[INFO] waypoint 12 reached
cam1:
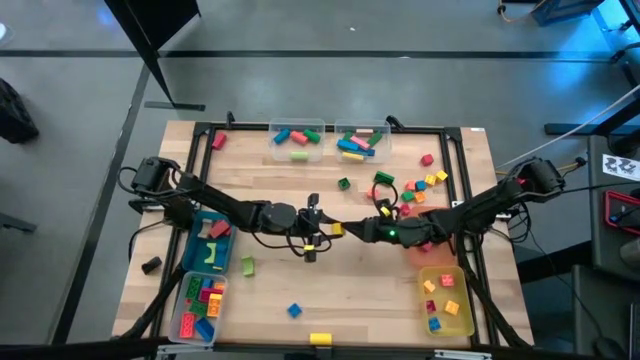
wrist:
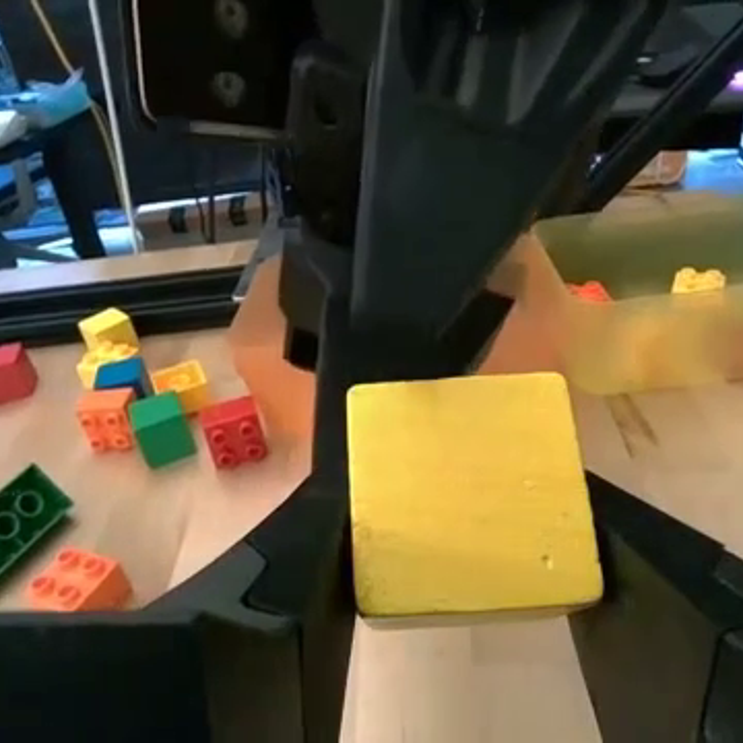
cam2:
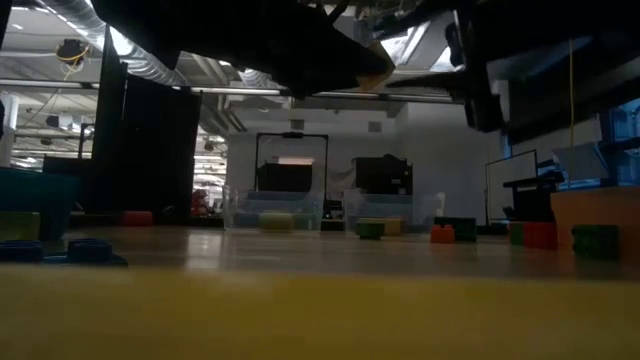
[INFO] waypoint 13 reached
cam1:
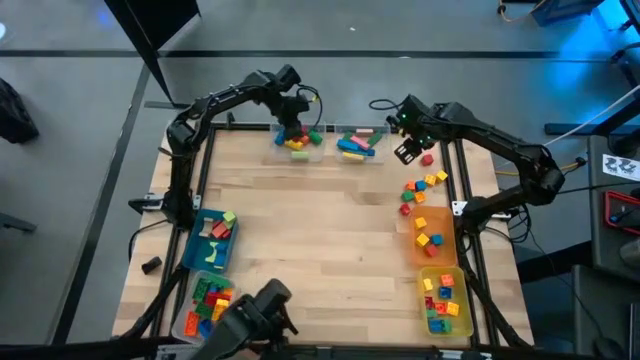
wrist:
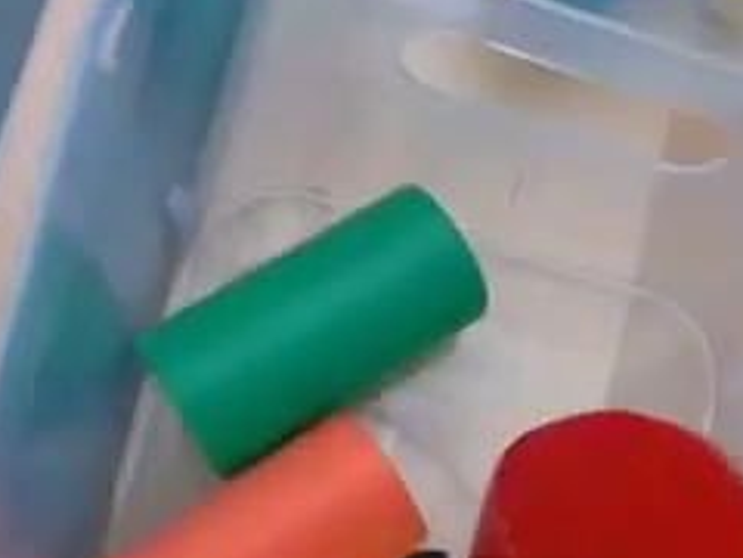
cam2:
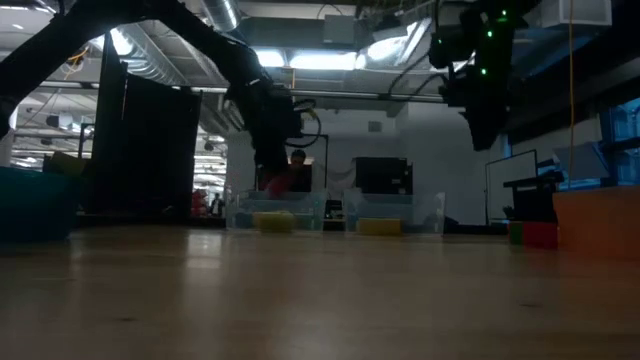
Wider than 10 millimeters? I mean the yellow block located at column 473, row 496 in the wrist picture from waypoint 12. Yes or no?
Yes
